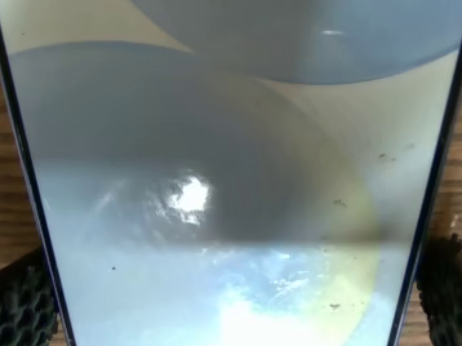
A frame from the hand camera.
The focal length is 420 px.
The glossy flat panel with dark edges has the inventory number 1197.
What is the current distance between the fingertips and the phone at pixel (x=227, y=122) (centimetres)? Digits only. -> 4.1
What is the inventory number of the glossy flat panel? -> 1197
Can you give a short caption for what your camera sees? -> A close view of a glossy, dark-edged panel with pale overlapping curves and bright glare, lying over brown wood.
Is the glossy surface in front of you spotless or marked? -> It is marked, with a few small dark specks on it.
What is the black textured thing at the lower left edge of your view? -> It looks like the tip of one of my gripper's fingers.
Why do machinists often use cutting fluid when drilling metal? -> It cools and lubricates the drill bit, which helps it cut cleanly and last longer.
